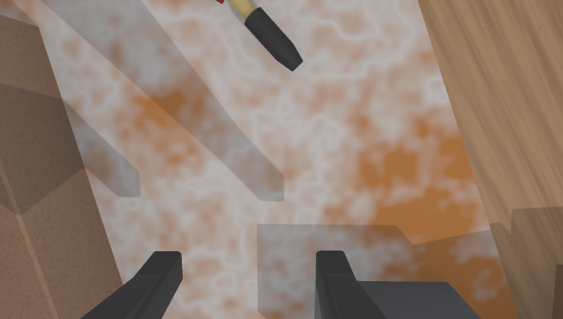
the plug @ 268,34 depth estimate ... 114mm.
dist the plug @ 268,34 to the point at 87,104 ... 76mm.
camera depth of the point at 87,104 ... 127mm.
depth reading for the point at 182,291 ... 140mm.
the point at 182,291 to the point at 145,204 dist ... 41mm.
